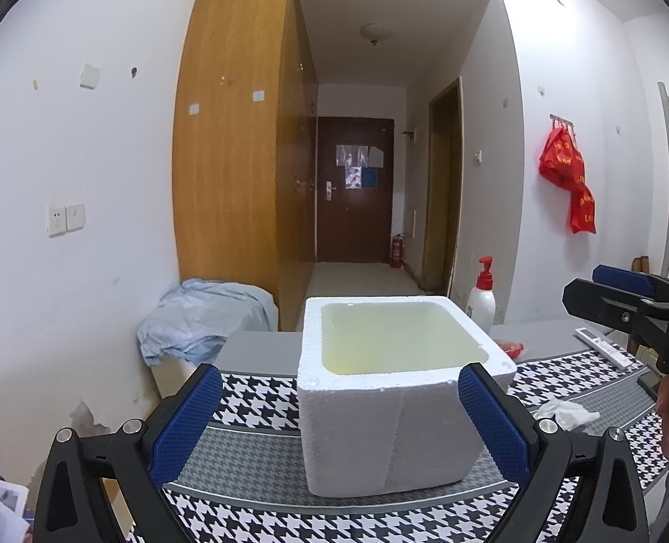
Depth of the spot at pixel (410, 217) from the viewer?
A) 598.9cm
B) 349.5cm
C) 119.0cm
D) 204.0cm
B)
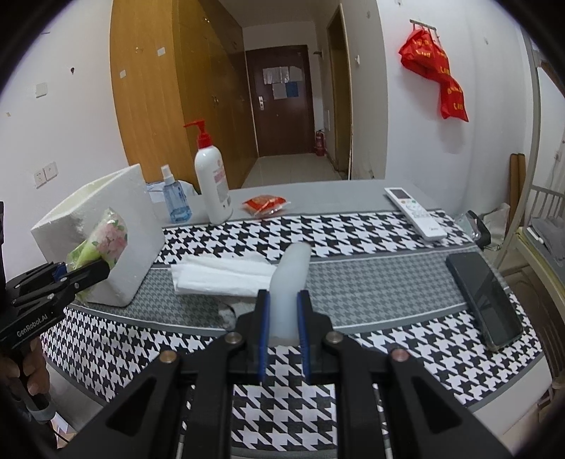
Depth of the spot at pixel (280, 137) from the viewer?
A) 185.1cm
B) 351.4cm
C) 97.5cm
B)
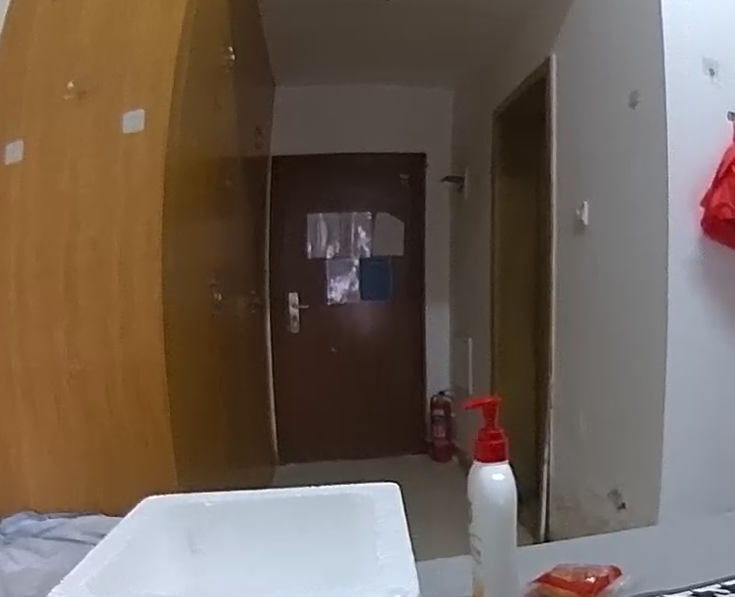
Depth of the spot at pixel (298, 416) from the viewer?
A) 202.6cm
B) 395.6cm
B)
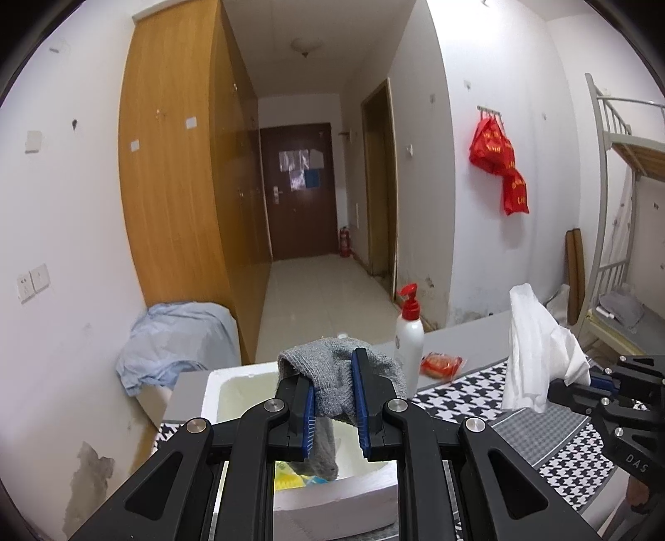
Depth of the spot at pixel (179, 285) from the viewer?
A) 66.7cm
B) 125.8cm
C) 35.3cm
B)
